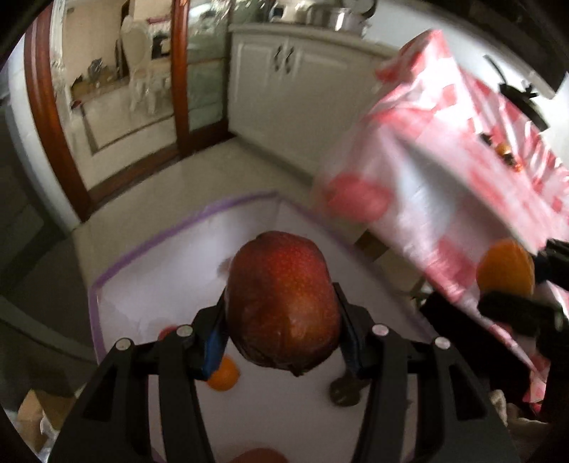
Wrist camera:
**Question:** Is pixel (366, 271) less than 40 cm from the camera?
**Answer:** Yep

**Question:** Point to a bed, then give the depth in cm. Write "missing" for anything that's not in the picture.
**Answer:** missing

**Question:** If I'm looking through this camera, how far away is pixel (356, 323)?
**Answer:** It's roughly 8.1 cm from the lens.

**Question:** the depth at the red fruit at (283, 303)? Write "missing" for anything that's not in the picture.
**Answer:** Depth: 7.0 cm.

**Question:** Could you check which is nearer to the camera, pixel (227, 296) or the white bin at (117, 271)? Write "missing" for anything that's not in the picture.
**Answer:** Closer: pixel (227, 296)

